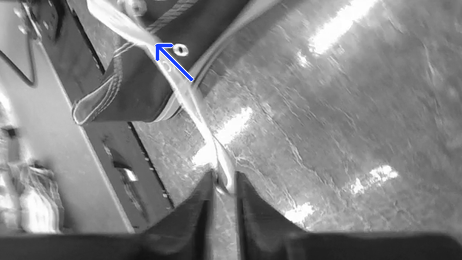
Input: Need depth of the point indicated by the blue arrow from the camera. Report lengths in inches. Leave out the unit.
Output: 6.0
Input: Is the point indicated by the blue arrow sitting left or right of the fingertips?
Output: left
